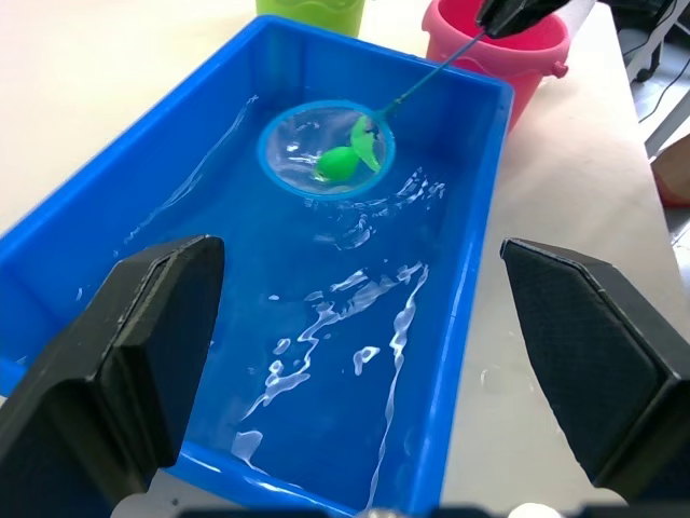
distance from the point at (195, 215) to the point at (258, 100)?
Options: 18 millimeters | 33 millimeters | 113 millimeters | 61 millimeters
113 millimeters
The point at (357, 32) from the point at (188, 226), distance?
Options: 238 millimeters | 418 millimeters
238 millimeters
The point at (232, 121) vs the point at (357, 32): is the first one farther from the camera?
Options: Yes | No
No
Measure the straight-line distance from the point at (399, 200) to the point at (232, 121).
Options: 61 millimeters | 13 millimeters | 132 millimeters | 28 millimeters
132 millimeters
